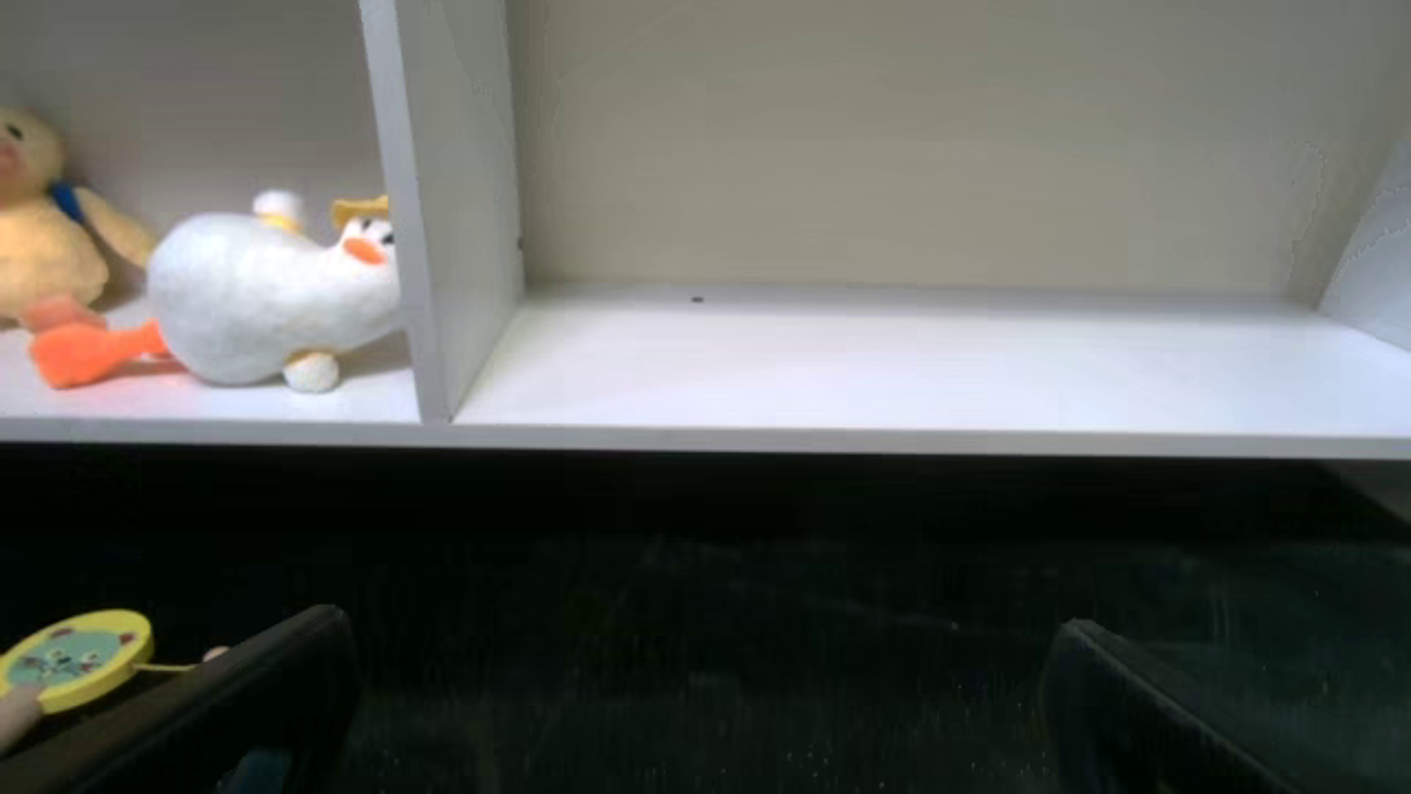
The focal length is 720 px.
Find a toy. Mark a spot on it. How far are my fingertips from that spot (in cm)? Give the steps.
Where the fingertips would meet: at (704, 625), depth ≈ 9.9 cm
Toy: at (272, 301), depth ≈ 32.1 cm
Forward = object depth − fingertip depth = 32.1 − 9.9 = 22.2 cm
Right of the fingertips ≈ -19.3 cm
Down from the fingertips ≈ -7.7 cm
Straight-line distance = √(forward² + right² + down²) = √(22.2² + (-19.3)² + (-7.7)²) = 30.4 cm
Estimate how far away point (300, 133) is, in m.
0.428
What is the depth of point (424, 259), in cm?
28.6
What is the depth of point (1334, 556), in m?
0.394
